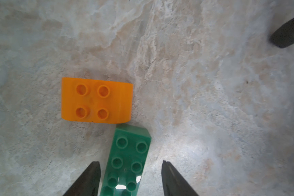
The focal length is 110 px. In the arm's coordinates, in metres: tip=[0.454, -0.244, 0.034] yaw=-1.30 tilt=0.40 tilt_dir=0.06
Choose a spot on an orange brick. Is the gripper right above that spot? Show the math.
Orange brick: at (96, 101)
Spot straight below the gripper: (131, 165)
Offset right in the picture ≈ -0.027 m
Offset up in the picture ≈ 0.051 m
Picture right, in the arm's axes = (cos(yaw), sin(yaw)) = (cos(-1.30), sin(-1.30)) = (0.267, -0.964)
Picture up, in the arm's axes = (-sin(yaw), cos(yaw)) = (0.964, 0.267)
Move = offset right × picture right + offset up × picture up = -0.027 × (0.267, -0.964) + 0.051 × (0.964, 0.267) = (0.042, 0.040) m
Goal = tip + move = (0.454, -0.244) + (0.042, 0.040) = (0.496, -0.204) m
Distance to move = √(0.042² + 0.040²) = 0.058 m
Lined up (within 0.02 m)? 0.058 ≥ 0.02, so no
